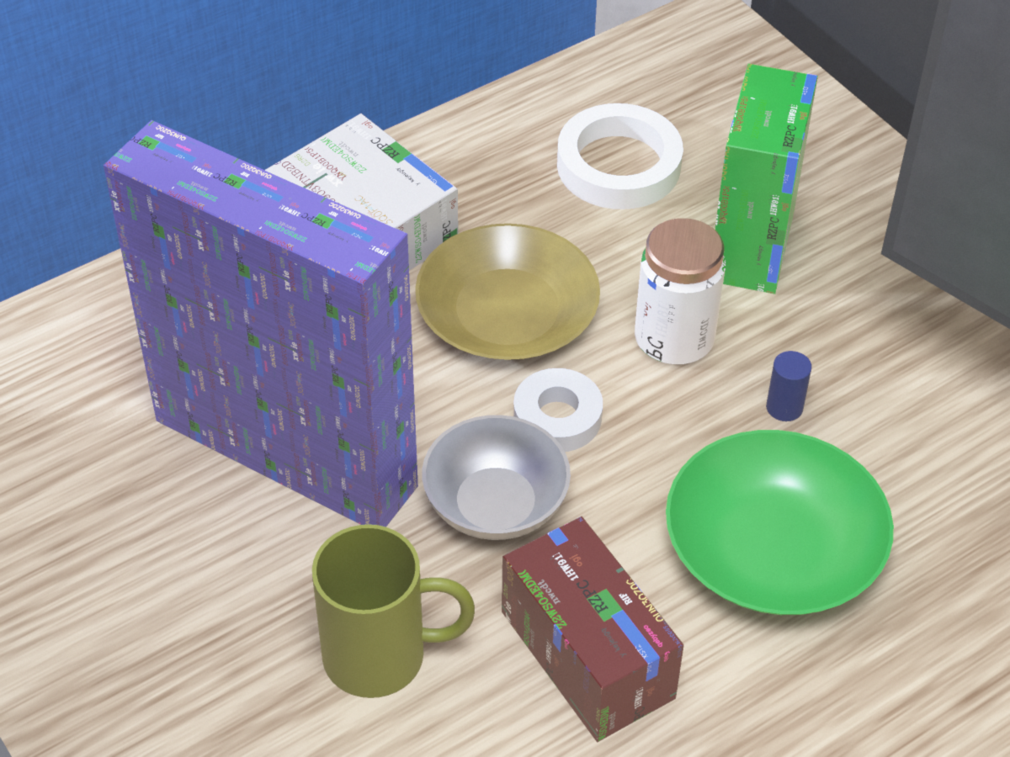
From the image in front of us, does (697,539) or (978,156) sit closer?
(978,156)

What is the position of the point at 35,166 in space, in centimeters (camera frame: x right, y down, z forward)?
(-43.5, -19.7, 178.3)

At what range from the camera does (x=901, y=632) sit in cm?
138.4

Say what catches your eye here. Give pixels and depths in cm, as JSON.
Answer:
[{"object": "jar", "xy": [679, 291], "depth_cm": 147.4}]

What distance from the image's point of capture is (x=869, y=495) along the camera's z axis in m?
1.430

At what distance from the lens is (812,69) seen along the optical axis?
1.779m

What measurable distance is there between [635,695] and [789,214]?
17.53 inches

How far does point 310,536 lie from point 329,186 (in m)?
0.316

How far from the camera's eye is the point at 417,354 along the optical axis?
61.03 inches

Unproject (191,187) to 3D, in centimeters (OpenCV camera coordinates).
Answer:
(-20.8, -12.7, 127.8)

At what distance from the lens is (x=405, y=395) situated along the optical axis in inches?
53.75

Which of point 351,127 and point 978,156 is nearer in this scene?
point 978,156

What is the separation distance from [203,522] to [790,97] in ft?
1.859

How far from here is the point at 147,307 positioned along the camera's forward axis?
1389 mm

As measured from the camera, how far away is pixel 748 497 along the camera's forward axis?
1456 mm

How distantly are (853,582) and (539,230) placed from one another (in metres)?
0.412

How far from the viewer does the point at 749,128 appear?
1.498m

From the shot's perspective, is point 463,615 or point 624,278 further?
point 624,278
